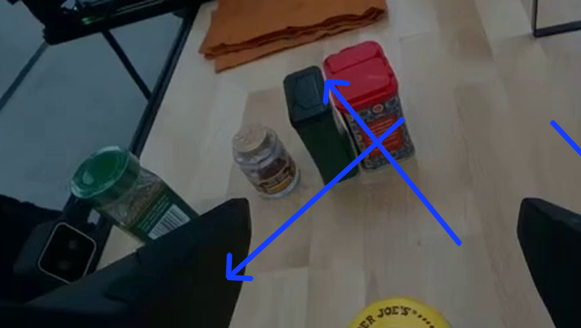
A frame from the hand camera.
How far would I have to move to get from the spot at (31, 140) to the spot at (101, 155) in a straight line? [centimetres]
235.9 cm.
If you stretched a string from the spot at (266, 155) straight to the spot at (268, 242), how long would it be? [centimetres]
7.1 cm.
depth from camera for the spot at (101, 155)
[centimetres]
32.2 cm.
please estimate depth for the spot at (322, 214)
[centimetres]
35.1 cm.
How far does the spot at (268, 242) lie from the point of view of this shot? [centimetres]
35.5 cm.
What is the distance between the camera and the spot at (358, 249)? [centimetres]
32.1 cm.
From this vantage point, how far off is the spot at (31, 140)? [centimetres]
236.0 cm.
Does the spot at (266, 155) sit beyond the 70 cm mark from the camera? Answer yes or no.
No.
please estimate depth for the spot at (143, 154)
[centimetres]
48.8 cm.
